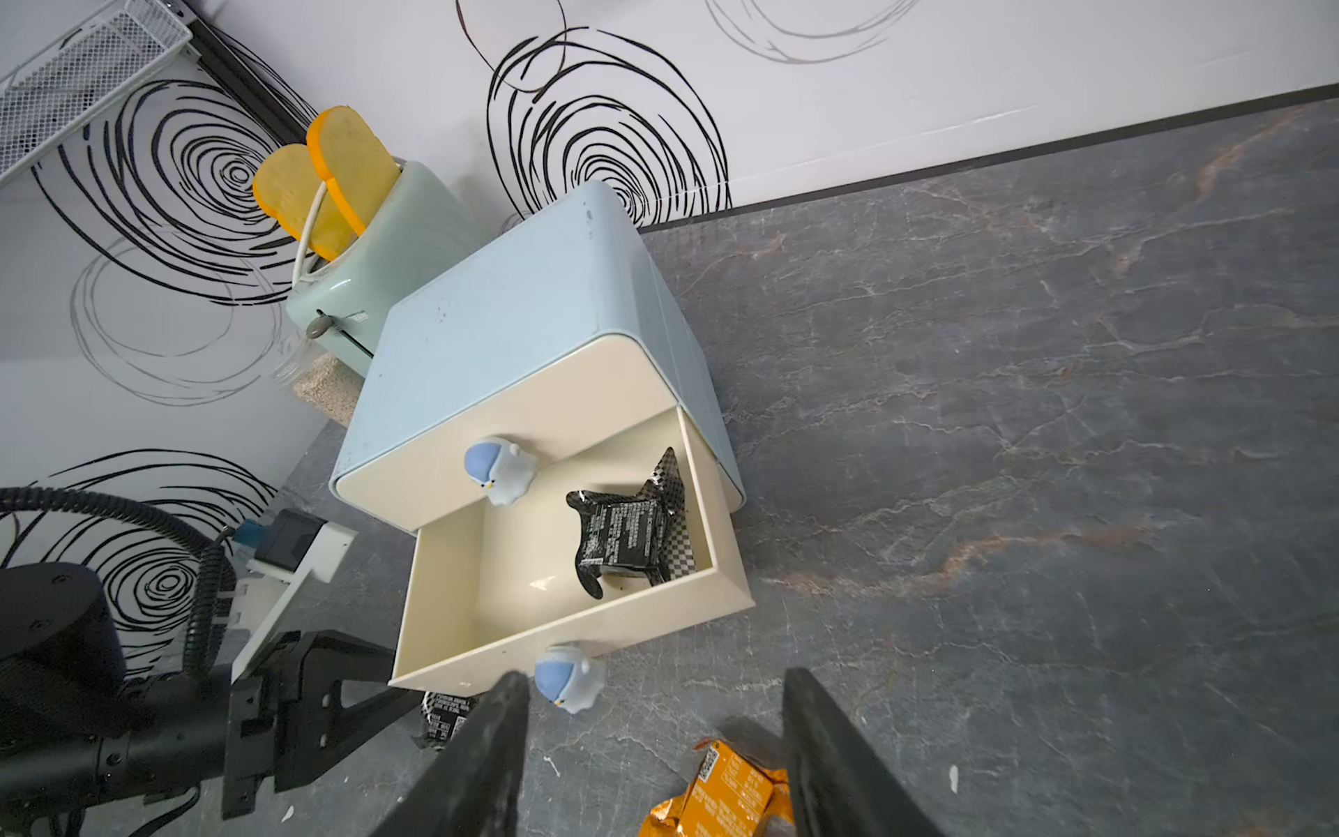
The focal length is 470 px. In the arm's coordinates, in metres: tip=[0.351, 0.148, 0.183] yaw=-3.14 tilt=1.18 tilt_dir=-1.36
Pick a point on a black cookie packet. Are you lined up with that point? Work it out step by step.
Black cookie packet: at (625, 524)
Where the gripper would land if it went straight down: (831, 758)
Gap right in the picture ~ -0.069 m
Gap up in the picture ~ 0.090 m
Picture right, in the arm's axes = (cos(yaw), sin(yaw)) = (cos(-3.14), sin(-3.14)) = (-1.000, -0.002)
Picture up, in the arm's axes = (-sin(yaw), cos(yaw)) = (0.002, -1.000)
Move = gap right * picture right + gap up * picture up = -0.069 * (-1.000, -0.002) + 0.090 * (0.002, -1.000) = (0.069, -0.090) m
Goal = tip + move = (0.351, 0.148) + (0.069, -0.090) = (0.420, 0.058) m
Distance to move = sqrt(0.069**2 + (-0.090)**2) = 0.113 m
Lined up (within 0.02 m)? 0.113 >= 0.02, so no
